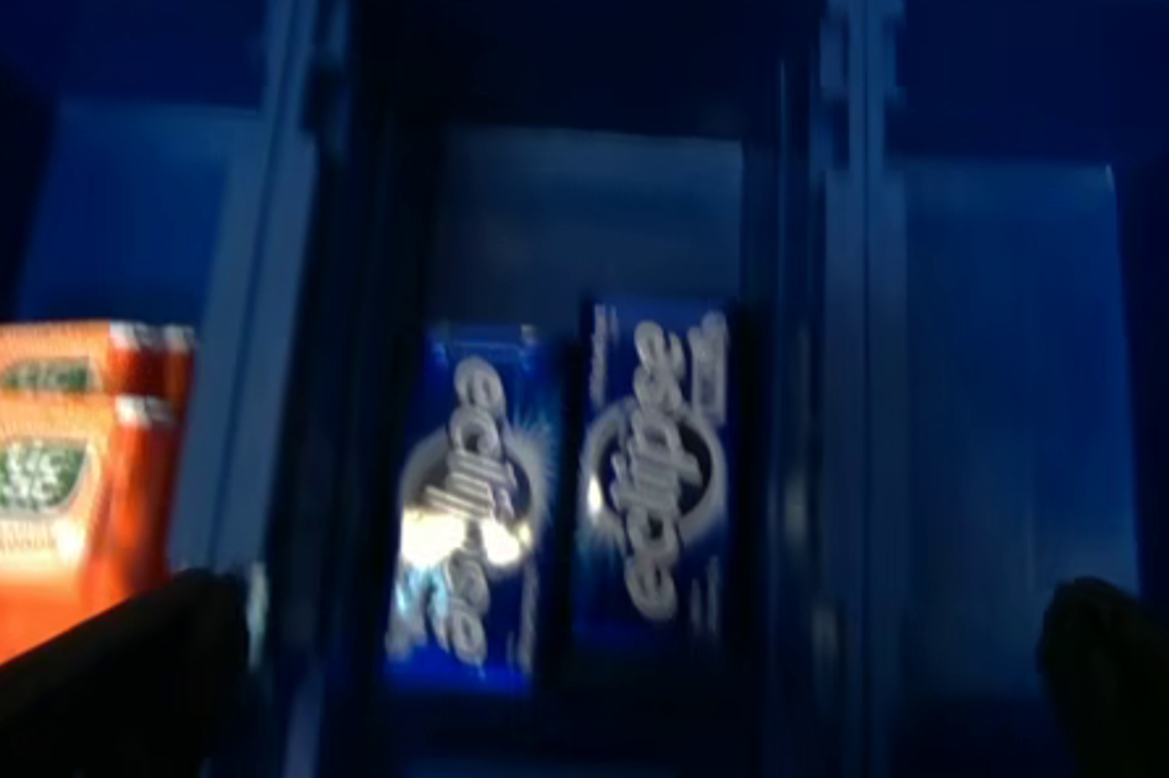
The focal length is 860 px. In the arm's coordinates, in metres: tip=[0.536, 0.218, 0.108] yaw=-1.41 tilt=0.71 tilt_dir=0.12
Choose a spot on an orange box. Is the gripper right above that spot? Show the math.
Orange box: pixel (45, 514)
Spot straight below the gripper: (638, 544)
Gap right in the image ≈ -0.110 m
Gap up in the image ≈ 0.004 m
Image right, in the arm's axes = (cos(yaw), sin(yaw)) = (cos(-1.41), sin(-1.41)) = (0.160, -0.987)
Image up, in the arm's axes = (-sin(yaw), cos(yaw)) = (0.987, 0.160)
Move = gap right · image right + gap up · image up = -0.110 · (0.160, -0.987) + 0.004 · (0.987, 0.160) = (-0.014, 0.109) m
Target = tip + move = (0.536, 0.218) + (-0.014, 0.109) = (0.522, 0.327) m
Length of the move = √((-0.014)² + 0.109²) = 0.110 m
Lined up (within 0.02 m)? 0.110 ≥ 0.02, so no
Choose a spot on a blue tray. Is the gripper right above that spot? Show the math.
Blue tray: pixel (64, 45)
Spot straight below the gripper: (638, 544)
Gap right in the image ≈ -0.133 m
Gap up in the image ≈ 0.106 m
Image right, in the arm's axes = (cos(yaw), sin(yaw)) = (cos(-1.41), sin(-1.41)) = (0.160, -0.987)
Image up, in the arm's axes = (-sin(yaw), cos(yaw)) = (0.987, 0.160)
Move = gap right · image right + gap up · image up = -0.133 · (0.160, -0.987) + 0.106 · (0.987, 0.160) = (0.083, 0.148) m
Target = tip + move = (0.536, 0.218) + (0.083, 0.148) = (0.619, 0.366) m
Length of the move = √(0.083² + 0.148²) = 0.170 m
Lined up (within 0.02 m)? 0.170 ≥ 0.02, so no
